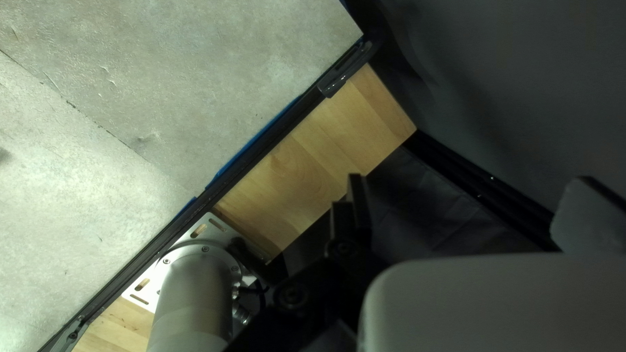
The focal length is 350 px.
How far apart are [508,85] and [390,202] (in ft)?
1.315

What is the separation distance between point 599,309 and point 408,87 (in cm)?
64.2

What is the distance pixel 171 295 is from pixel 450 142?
554 millimetres

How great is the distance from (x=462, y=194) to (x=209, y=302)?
0.459m

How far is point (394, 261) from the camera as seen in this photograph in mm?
655

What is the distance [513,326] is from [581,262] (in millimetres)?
29

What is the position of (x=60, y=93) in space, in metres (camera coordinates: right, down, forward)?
(-0.283, -0.094, 0.391)

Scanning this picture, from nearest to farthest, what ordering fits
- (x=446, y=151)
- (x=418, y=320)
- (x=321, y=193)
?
(x=418, y=320), (x=321, y=193), (x=446, y=151)

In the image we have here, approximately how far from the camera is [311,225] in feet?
1.765

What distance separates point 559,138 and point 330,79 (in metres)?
0.263

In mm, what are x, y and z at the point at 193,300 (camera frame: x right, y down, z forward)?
(-139, 144, 408)

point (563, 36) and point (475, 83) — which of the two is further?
point (475, 83)

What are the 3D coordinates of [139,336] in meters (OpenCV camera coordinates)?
(-0.275, 0.253, 0.551)

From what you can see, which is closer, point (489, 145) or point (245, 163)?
point (245, 163)

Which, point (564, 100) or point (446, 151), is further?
point (446, 151)

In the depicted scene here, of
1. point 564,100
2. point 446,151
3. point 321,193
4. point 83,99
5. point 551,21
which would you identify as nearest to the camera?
point 551,21

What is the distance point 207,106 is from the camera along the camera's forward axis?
16.99 inches

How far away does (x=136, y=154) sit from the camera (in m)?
0.436

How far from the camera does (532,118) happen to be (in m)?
0.394

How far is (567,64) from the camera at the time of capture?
11.72 inches

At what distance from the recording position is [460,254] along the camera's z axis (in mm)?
555

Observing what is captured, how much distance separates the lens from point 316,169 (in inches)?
19.78

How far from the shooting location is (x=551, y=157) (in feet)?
1.361
